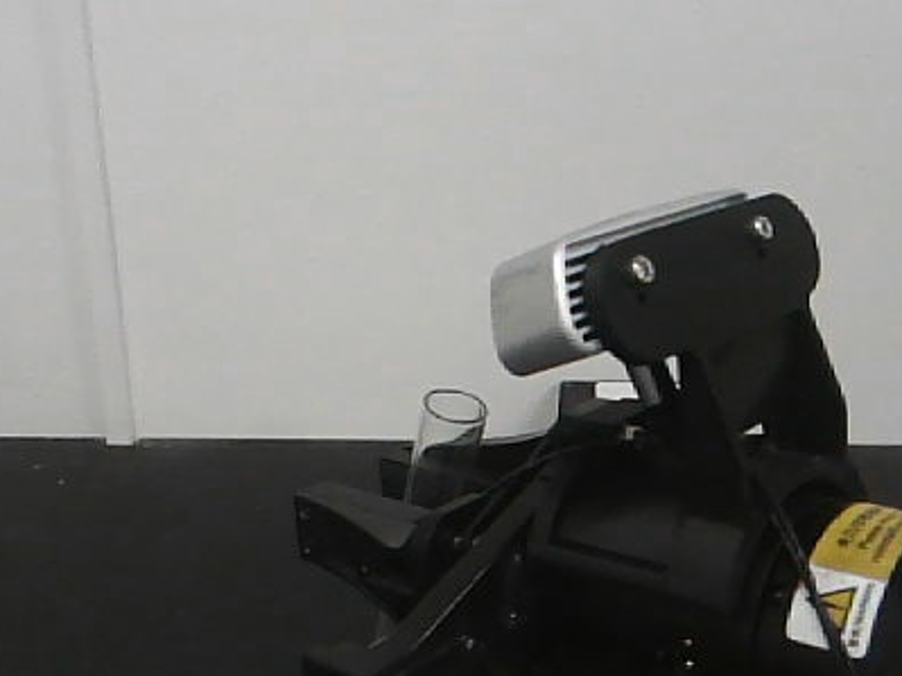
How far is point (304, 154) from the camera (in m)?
0.96
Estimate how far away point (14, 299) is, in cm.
102.1
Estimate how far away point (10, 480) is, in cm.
104.3
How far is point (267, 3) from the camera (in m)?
0.91
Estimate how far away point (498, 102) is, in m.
0.94
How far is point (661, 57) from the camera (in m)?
0.93
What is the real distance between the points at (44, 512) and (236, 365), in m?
0.22
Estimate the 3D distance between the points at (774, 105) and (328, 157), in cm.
38.2
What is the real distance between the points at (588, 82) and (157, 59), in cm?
36.2
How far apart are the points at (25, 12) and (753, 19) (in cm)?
59.9
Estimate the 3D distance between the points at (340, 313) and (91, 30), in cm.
32.1
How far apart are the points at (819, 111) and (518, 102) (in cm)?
25.7
